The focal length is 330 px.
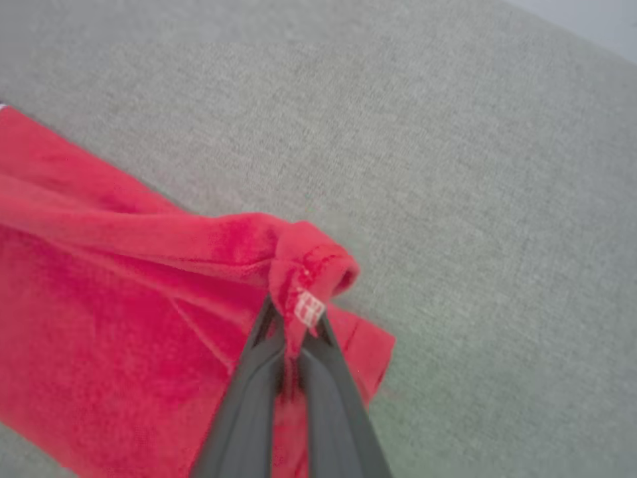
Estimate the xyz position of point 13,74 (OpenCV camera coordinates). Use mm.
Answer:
(-185, -101, 175)

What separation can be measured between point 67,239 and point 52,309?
0.034 meters

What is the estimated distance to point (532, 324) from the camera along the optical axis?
17.2 cm

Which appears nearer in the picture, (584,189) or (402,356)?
(402,356)

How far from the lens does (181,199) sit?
16.5 cm

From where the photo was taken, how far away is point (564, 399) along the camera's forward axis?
164 millimetres

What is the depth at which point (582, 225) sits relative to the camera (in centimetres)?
19.6

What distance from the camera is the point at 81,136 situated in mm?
167

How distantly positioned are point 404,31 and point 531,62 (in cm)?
9.0

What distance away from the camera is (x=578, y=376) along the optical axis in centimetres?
16.8

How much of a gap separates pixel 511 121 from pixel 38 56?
296mm

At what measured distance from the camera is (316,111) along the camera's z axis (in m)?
0.191

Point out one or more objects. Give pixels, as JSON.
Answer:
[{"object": "little white tag", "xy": [310, 307]}]

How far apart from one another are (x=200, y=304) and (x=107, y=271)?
0.048m

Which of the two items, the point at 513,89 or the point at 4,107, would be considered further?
the point at 513,89

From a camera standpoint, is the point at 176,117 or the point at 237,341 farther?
the point at 176,117

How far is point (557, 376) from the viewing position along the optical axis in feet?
0.545

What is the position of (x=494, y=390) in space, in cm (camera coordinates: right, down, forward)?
(8.1, 7.1, 16.0)
